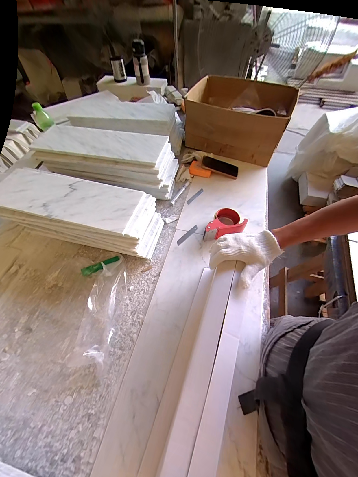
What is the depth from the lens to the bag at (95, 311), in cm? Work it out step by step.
Edges: (121, 255), (87, 365)
Real span across the view ≈ 31.3 cm
Span in the image = √((121 - 87)² + (365 - 255)²) = 115 px
Focal length ≈ 180 px
Distance from the camera = focal length × real span / span in the image = 180 × 31.3 / 115 = 49.0 cm
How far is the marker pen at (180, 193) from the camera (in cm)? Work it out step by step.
Edges: (188, 181), (171, 204)
Real span across the view ≈ 11.7 cm
Span in the image = √((188 - 171)² + (204 - 181)²) = 29 px
Distance from the camera = focal length × real span / span in the image = 180 × 11.7 / 29 = 72.6 cm
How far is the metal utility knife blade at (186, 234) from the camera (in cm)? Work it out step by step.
Edges: (177, 244), (197, 226)
Real span across the view ≈ 9.3 cm
Span in the image = √((197 - 177)² + (244 - 226)²) = 27 px
Distance from the camera = focal length × real span / span in the image = 180 × 9.3 / 27 = 62.0 cm
